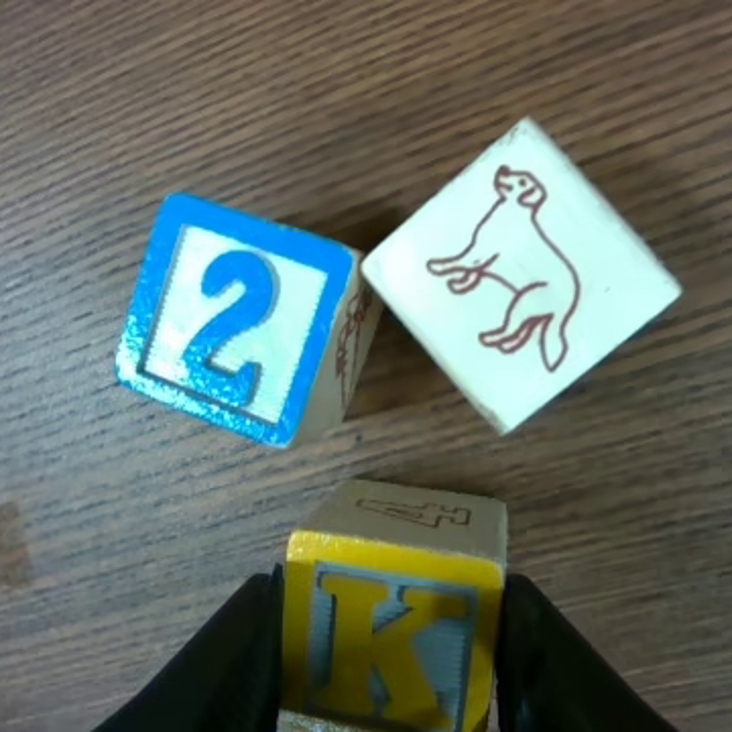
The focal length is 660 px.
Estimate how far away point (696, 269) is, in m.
0.108
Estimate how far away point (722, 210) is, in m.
0.107
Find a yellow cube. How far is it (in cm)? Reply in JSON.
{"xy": [393, 578], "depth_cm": 8.7}
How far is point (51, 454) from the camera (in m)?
0.131
